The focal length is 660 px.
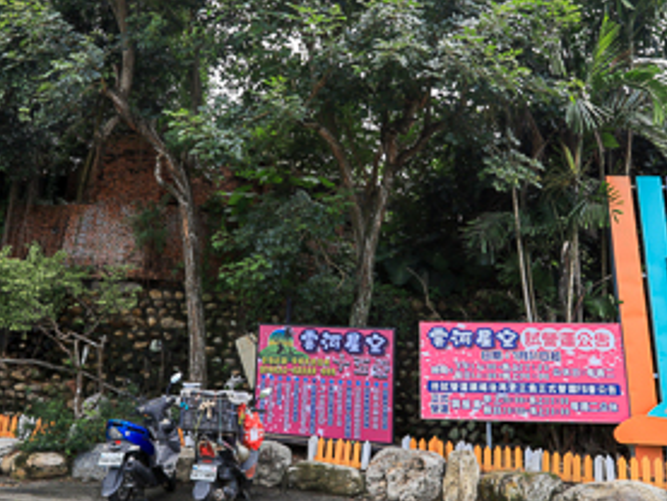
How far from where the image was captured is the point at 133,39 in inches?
319

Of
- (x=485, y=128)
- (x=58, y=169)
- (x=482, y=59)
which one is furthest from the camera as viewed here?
(x=58, y=169)

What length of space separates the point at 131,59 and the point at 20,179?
3743mm

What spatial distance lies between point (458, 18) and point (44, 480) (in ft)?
21.8

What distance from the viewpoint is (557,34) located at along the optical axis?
7.04 meters

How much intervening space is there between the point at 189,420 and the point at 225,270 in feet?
9.36

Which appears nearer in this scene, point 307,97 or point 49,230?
point 307,97

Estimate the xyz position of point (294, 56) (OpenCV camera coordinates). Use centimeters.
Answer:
(-45, -226, 743)

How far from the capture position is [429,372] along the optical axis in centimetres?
721

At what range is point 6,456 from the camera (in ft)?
24.0

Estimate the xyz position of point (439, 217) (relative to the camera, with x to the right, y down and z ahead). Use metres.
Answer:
(1.52, -0.51, 9.68)

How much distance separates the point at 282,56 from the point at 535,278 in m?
4.12

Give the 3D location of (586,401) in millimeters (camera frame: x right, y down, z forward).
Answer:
(2521, 1473, 6962)

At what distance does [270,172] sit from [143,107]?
2035mm

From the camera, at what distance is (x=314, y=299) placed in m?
8.48

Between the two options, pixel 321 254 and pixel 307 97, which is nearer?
pixel 307 97

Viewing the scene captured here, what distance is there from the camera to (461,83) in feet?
22.0

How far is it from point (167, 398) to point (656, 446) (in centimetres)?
478

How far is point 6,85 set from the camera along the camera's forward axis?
8207 mm

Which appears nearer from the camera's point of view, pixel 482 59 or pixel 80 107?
pixel 482 59

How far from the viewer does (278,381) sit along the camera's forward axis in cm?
749

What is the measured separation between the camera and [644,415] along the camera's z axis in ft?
22.6

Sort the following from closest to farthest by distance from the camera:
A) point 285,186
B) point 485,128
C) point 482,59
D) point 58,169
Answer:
point 482,59 < point 485,128 < point 285,186 < point 58,169
